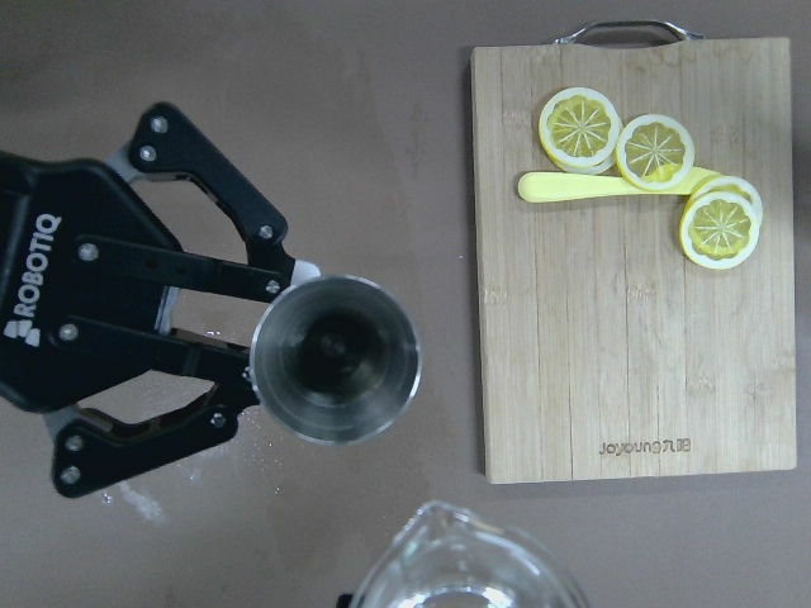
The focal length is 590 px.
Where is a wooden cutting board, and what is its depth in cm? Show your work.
Location: (635, 361)
Opposite edges: (630, 49), (642, 475)
Span in the image = √((642 − 630)² + (475 − 49)²) = 426 px
Real span ≈ 32.0 cm
Depth = focal length × real span / span in the image = 590 × 32.0 / 426 = 44.3 cm
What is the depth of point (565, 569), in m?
0.467
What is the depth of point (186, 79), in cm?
44.4
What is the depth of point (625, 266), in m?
0.440
